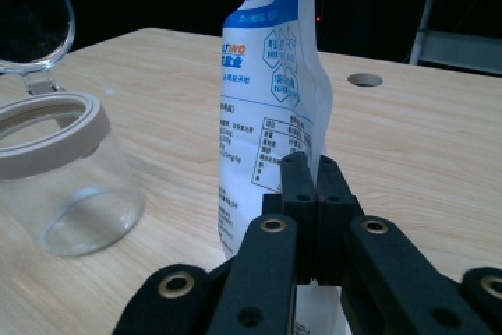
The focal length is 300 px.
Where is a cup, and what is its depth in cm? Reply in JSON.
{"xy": [60, 180], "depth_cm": 18.0}
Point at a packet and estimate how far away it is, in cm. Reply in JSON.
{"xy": [276, 98], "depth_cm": 11.5}
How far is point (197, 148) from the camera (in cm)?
31.6
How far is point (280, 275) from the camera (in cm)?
5.6
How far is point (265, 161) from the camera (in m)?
0.125
